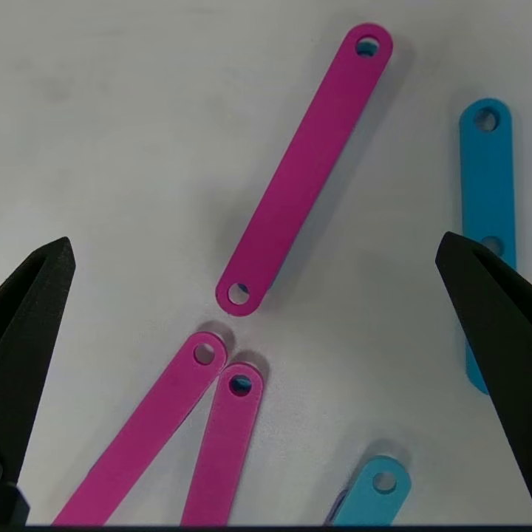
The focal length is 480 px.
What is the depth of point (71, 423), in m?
0.232
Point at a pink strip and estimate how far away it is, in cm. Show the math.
Position in the image: (304, 168)
Opposite edges: (282, 158), (327, 181)
Apparent size = √((327 − 282)² + (181 − 158)²) = 51 px
Physical size ≈ 2.1 cm
Distance from the camera = focal length × physical size / apparent size = 480 × 2.1 / 51 = 19.8 cm
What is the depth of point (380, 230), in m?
0.205
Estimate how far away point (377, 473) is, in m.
0.194
